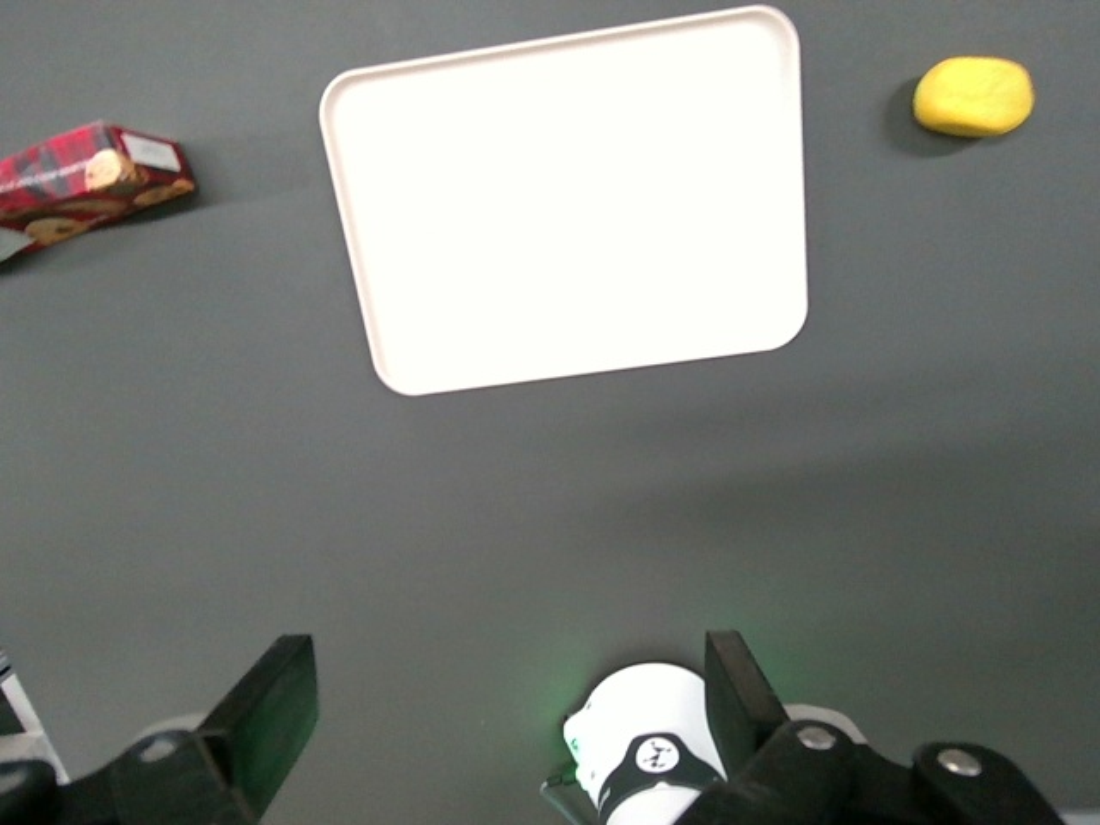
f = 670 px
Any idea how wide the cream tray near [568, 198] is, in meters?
About 0.267 m
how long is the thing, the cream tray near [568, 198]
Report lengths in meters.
About 0.383 m
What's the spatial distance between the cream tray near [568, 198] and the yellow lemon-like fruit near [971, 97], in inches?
About 12.2 in
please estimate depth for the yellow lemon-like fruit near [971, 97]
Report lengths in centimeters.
About 49.4 cm
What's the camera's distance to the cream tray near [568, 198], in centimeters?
About 55.3 cm
